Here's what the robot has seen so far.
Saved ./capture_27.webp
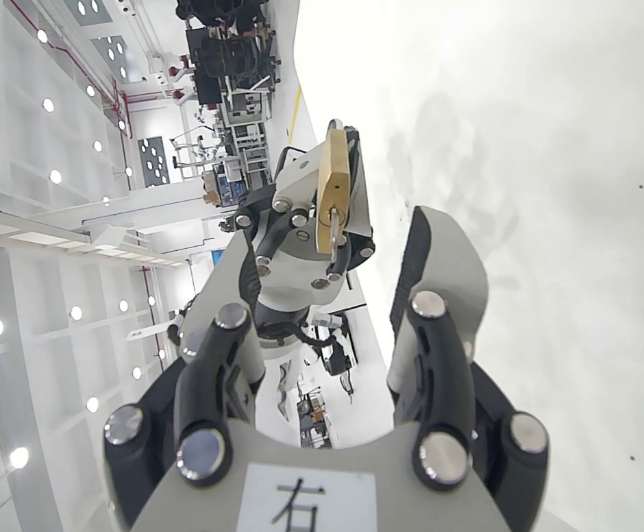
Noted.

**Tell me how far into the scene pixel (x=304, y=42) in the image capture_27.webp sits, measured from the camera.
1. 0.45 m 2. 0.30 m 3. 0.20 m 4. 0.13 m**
1

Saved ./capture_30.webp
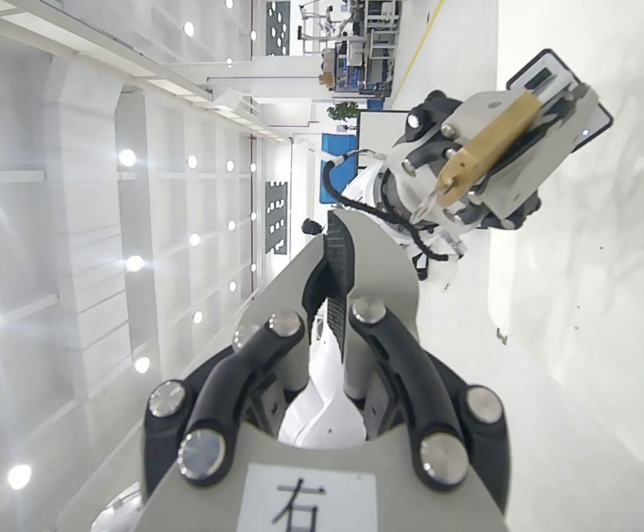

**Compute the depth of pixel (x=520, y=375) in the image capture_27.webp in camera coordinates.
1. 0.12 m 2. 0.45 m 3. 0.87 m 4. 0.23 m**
4

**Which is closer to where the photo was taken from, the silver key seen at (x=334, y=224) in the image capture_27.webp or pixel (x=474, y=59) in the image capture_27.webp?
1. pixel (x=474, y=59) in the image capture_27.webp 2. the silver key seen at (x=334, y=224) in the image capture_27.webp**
2

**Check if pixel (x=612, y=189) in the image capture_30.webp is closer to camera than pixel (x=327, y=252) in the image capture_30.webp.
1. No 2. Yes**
1

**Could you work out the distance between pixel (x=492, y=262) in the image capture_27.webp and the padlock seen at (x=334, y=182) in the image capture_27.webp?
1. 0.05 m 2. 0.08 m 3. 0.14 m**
3

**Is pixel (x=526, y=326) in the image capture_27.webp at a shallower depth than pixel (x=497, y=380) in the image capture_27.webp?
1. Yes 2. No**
1

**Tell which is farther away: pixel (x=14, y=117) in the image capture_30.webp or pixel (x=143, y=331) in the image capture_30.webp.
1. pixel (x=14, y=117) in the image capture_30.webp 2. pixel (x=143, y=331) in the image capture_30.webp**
2

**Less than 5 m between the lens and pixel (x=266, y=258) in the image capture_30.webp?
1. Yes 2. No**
2

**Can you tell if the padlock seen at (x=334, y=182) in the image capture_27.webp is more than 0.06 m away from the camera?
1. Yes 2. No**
1

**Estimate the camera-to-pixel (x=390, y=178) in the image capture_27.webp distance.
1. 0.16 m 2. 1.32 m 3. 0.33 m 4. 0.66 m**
3

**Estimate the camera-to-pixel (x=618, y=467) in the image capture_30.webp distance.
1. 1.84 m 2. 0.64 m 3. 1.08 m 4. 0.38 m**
3

